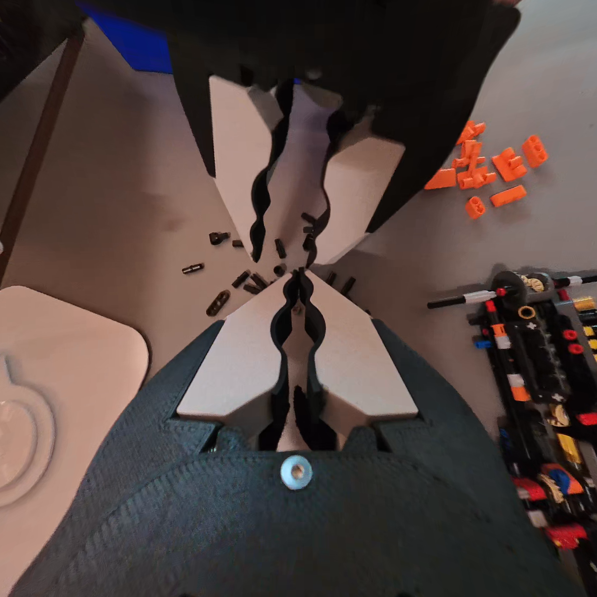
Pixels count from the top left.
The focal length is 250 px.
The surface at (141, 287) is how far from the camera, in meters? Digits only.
0.216
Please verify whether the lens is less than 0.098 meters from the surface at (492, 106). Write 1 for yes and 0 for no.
0
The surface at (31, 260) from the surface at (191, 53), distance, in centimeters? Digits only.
26.5
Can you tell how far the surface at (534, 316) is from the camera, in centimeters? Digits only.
15.1
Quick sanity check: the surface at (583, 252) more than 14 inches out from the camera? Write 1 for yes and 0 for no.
0
